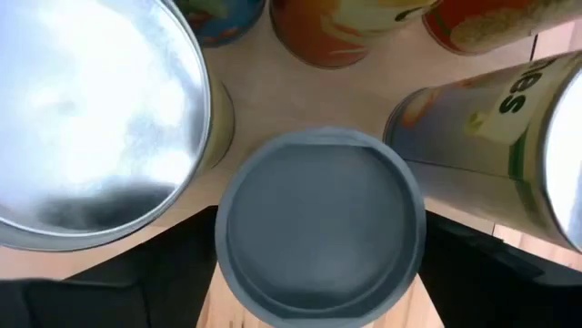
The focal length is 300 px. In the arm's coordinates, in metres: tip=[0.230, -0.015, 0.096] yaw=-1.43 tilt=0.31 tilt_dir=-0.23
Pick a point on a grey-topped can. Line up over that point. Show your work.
Grey-topped can: pixel (324, 223)
Spot straight below the gripper: (317, 216)
Gap right in the picture ≈ 0.000 m
Gap up in the picture ≈ 0.000 m
Picture right, in the arm's axes = (cos(yaw), sin(yaw)) = (cos(-1.43), sin(-1.43)) = (0.140, -0.990)
Picture up, in the arm's axes = (-sin(yaw), cos(yaw)) = (0.990, 0.140)
Move = gap right × picture right + gap up × picture up = 0.000 × (0.140, -0.990) + 0.000 × (0.990, 0.140) = (0.000, 0.000) m
New position = tip + move = (0.230, -0.015) + (0.000, 0.000) = (0.230, -0.015) m
Length of the move = √(0.000² + 0.000²) = 0.000 m
Lined up before moving (within 0.02 m)? 0.000 < 0.02, so yes
